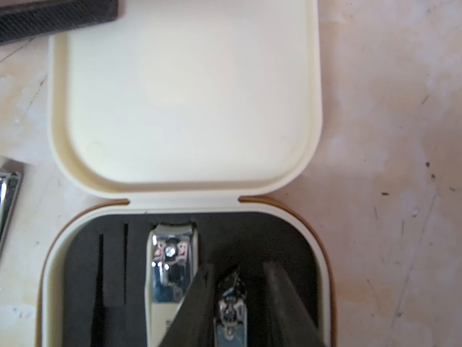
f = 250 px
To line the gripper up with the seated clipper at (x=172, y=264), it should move 25 millimeters to the left and 5 millimeters up.
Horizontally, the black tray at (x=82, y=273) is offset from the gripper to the left.
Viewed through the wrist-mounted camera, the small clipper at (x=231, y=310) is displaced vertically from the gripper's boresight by 9 millimeters down.
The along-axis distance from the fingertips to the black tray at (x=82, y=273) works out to 9 millimeters.
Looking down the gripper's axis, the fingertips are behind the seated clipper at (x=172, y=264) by 5 millimeters.
